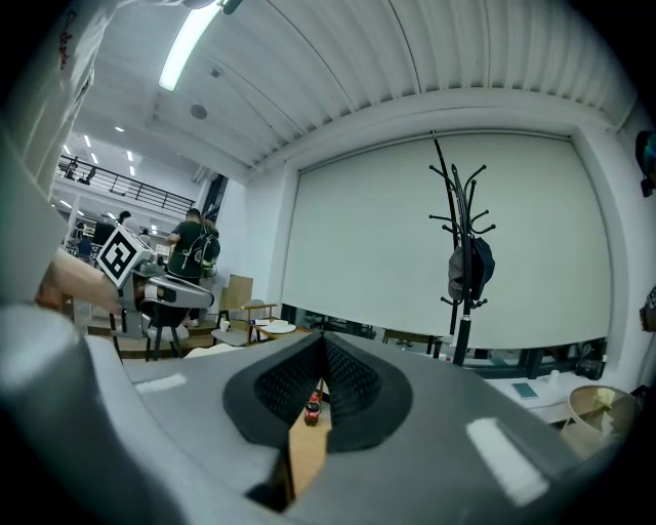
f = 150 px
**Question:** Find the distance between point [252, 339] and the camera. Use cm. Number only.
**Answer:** 130.1

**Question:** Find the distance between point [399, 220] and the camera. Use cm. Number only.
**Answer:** 124.6

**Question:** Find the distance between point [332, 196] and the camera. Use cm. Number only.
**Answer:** 169.7

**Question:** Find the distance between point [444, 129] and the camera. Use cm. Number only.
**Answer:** 105.3

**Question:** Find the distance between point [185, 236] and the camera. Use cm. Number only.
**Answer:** 157.6

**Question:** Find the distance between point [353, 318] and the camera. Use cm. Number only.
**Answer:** 130.9

